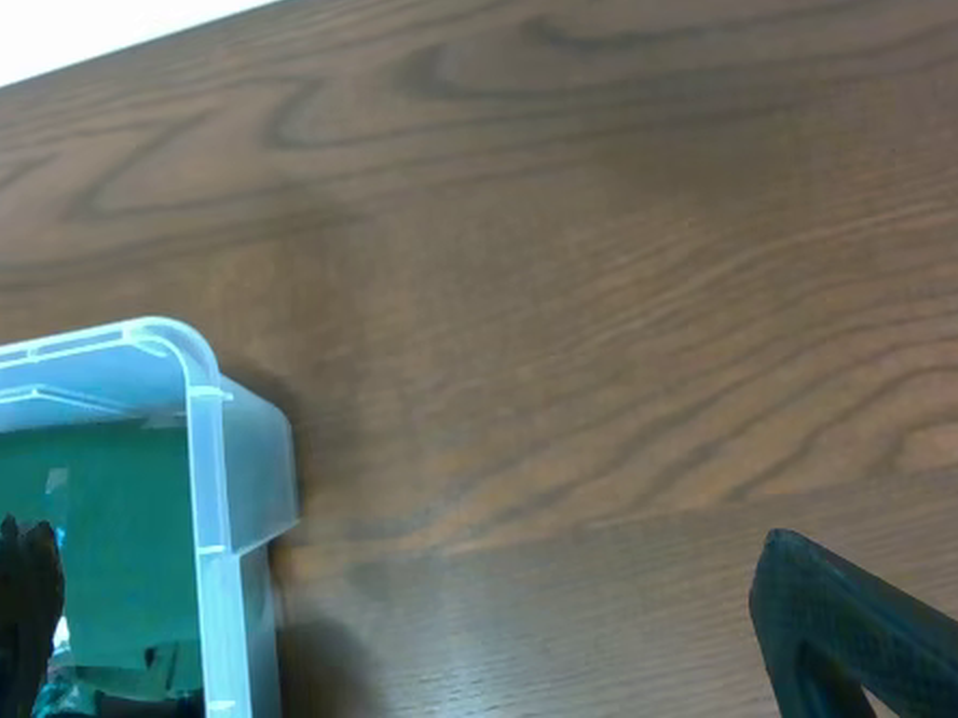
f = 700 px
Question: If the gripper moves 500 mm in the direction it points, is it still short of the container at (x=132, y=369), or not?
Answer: No.

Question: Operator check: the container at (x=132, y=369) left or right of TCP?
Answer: Pretty sure it's left.

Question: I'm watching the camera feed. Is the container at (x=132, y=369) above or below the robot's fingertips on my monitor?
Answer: In the shot, the container at (x=132, y=369) is above the robot's fingertips.

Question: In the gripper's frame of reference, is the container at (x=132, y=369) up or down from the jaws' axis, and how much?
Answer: It's 69 mm down in the gripper's frame.

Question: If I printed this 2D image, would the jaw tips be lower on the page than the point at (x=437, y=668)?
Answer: No.

